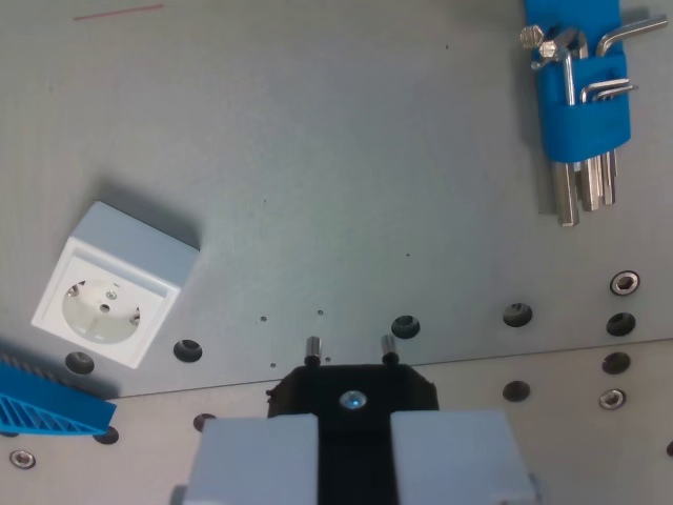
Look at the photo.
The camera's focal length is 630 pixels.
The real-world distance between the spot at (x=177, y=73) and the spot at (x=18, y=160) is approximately 10.0 centimeters.
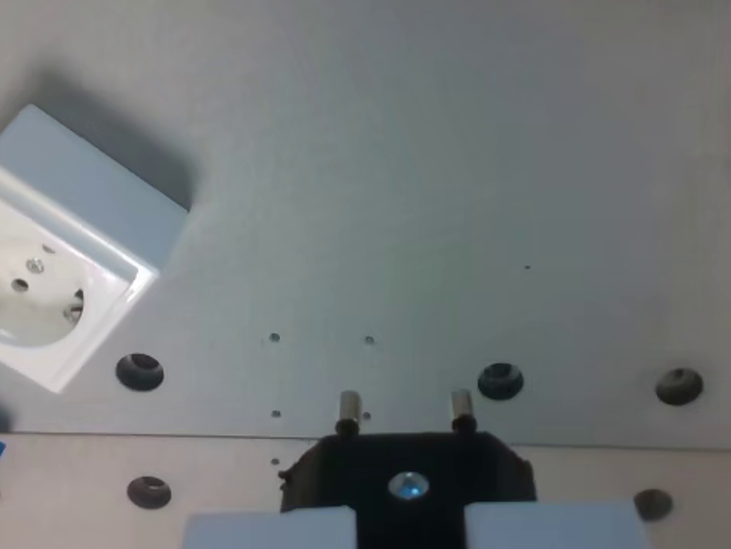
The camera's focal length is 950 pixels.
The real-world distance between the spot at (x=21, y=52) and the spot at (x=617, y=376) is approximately 23.9 centimeters.
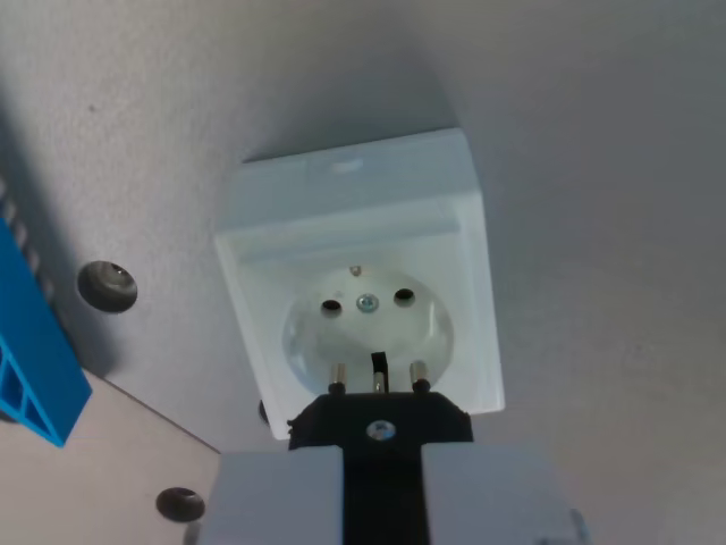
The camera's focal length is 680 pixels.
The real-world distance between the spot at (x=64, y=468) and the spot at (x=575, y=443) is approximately 17.6 centimeters.
